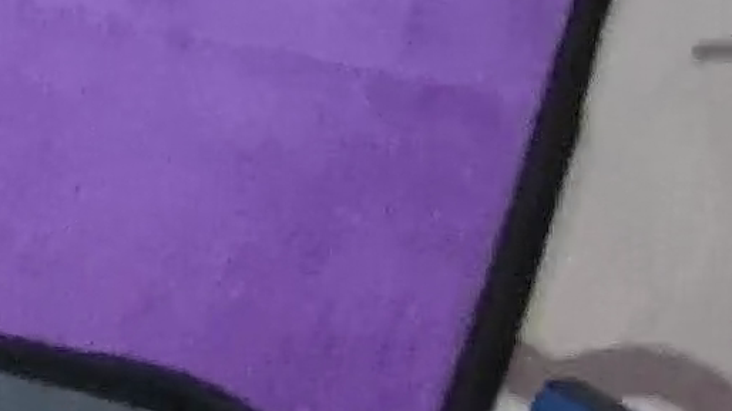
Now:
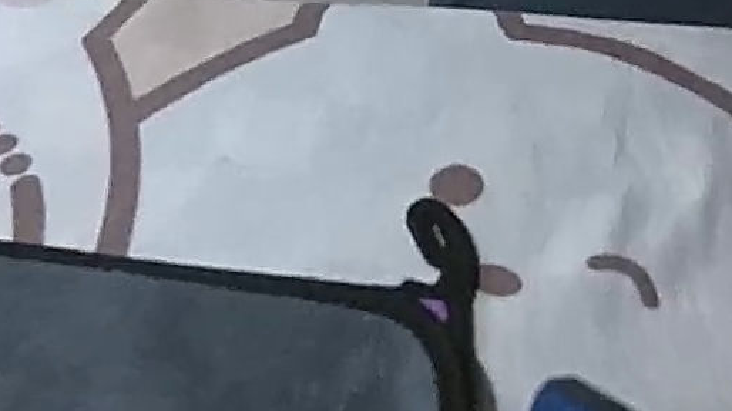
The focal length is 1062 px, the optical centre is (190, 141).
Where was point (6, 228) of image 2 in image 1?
out of view
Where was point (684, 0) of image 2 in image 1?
out of view
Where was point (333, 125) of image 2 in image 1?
out of view
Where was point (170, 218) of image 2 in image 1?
out of view
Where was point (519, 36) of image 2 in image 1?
out of view
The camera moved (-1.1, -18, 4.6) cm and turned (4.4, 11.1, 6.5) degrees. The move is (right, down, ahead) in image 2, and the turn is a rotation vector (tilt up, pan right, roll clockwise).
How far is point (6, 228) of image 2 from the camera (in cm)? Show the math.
In image 1: out of view, so can't triangulate
Estimated depth ≈ 38.0 cm
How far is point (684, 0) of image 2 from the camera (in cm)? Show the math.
In image 1: out of view, so can't triangulate
Estimated depth ≈ 92.3 cm
